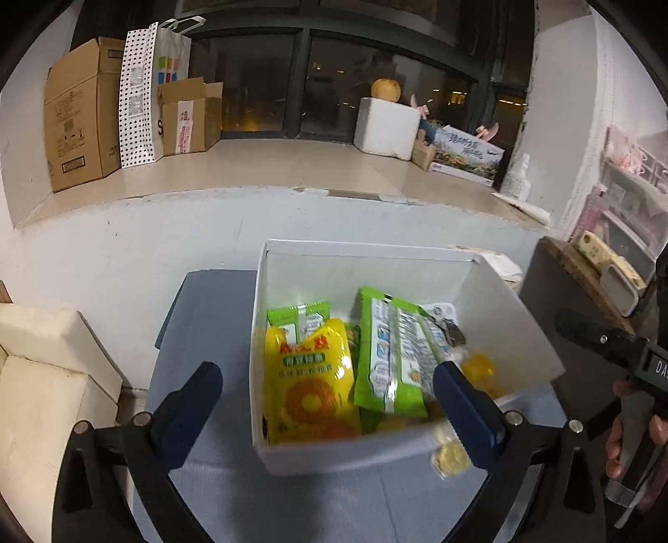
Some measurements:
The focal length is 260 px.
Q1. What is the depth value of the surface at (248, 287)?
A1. The depth of the surface at (248, 287) is 14.9 in.

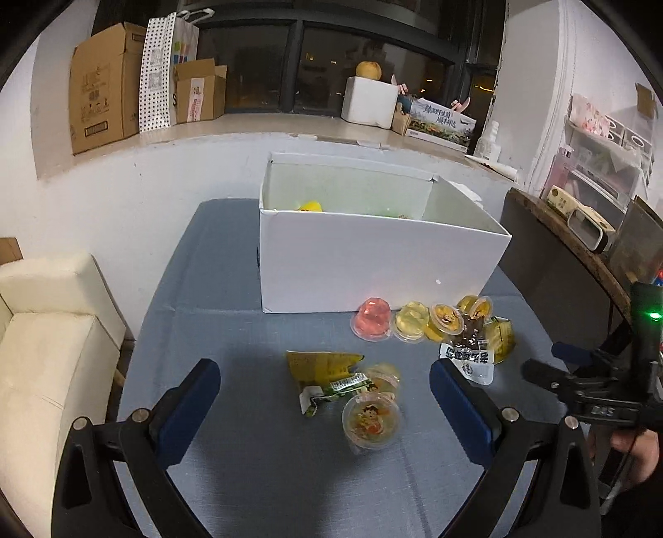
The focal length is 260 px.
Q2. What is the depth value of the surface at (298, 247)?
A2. The depth of the surface at (298, 247) is 8.4 in.

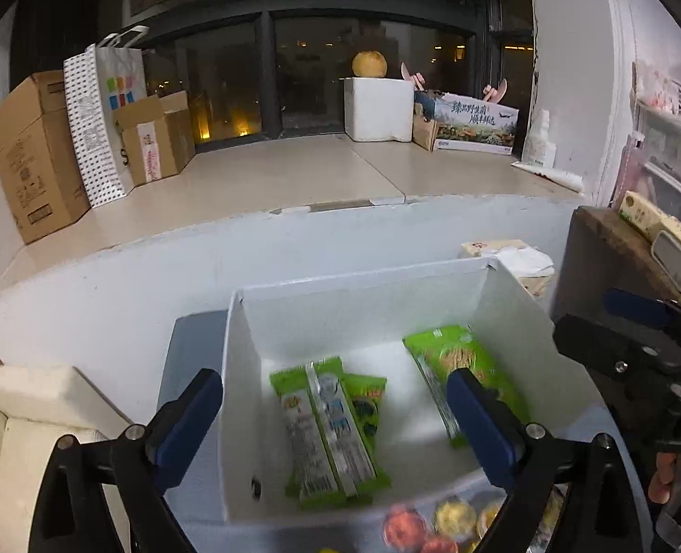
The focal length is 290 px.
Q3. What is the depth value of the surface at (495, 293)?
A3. The depth of the surface at (495, 293) is 11.9 in.

